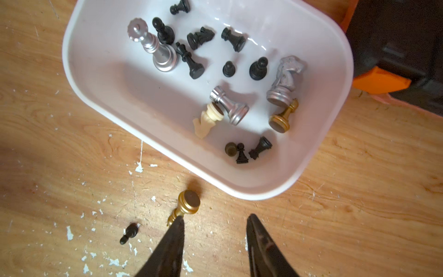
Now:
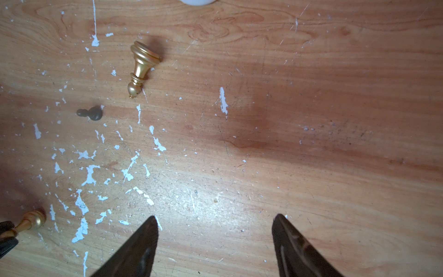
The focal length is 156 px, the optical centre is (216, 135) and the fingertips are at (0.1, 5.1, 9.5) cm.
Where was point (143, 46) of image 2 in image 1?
[187, 202]
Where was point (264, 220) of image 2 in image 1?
out of view
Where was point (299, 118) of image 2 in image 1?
[306, 266]
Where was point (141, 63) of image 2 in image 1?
[184, 212]
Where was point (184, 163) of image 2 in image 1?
out of view
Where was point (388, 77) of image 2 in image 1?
[374, 249]
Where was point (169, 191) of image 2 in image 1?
out of view
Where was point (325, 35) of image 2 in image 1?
[334, 208]
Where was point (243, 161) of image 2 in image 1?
out of view
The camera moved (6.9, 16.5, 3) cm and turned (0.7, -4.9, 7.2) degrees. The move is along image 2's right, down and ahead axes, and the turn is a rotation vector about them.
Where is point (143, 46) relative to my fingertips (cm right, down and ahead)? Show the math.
Match in image 1: (187, 202)
Lens distortion: small, but non-square pixels can throw off triangulation
Depth ≈ 15.8 cm
Right of the camera ≈ -7.4 cm
Down from the camera ≈ -8.4 cm
From the fingertips = (right, down, depth) - fingertips = (-7.4, -8.4, 15.8) - (0.1, 5.1, 9.5) = (-7.5, -13.5, 6.3) cm
Between the fingers? no
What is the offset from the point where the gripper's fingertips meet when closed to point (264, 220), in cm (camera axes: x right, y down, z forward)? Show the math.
Match in image 1: out of view, so can't triangulate
Depth ≈ 17.4 cm
Right of the camera ≈ 5.3 cm
Down from the camera ≈ 8.9 cm
From the fingertips = (right, down, depth) - fingertips = (5.3, 8.9, 17.4) - (0.1, 5.1, 9.5) = (5.2, 3.8, 7.9) cm
Between the fingers? no
